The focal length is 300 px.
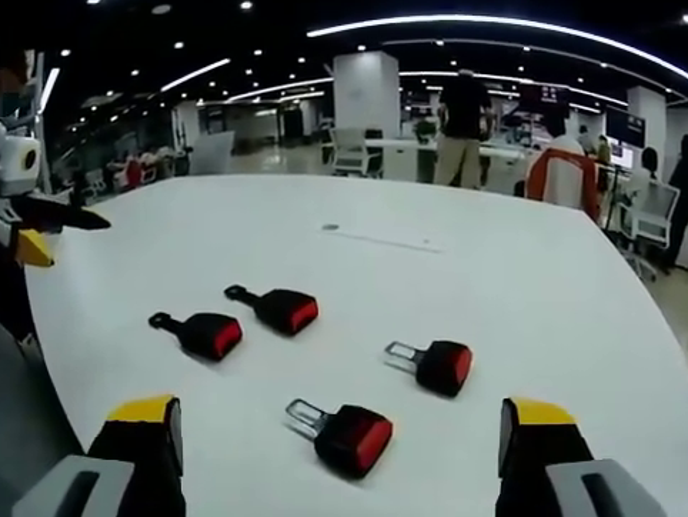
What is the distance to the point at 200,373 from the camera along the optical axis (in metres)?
0.289

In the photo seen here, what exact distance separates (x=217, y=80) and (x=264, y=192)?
20.564 ft

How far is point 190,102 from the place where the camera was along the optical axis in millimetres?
5401

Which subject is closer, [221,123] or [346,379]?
[346,379]

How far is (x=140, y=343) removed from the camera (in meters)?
0.327

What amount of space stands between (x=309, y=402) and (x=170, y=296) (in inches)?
12.56

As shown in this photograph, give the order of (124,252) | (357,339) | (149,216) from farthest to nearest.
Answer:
1. (149,216)
2. (124,252)
3. (357,339)

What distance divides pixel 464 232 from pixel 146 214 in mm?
1094

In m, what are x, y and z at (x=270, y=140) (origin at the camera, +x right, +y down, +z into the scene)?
(-1.556, -2.563, 6.065)

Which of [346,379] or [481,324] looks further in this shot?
[481,324]

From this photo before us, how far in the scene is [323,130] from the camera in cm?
585.8

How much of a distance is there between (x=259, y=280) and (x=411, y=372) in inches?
11.68

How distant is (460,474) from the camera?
0.597 ft

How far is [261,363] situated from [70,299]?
18.72 inches

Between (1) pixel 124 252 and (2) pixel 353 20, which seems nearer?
(1) pixel 124 252

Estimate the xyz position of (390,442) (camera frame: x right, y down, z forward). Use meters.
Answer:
(0.041, 0.154, 0.220)

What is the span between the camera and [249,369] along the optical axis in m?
0.301

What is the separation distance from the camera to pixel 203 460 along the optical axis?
7.56 inches

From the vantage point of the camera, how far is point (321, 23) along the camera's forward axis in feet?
13.090

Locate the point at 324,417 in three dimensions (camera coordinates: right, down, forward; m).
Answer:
(-0.016, 0.139, 0.239)

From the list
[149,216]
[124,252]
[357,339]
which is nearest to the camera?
[357,339]

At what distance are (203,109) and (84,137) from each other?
8.853 ft

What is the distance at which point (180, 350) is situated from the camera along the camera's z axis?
32.2 centimetres
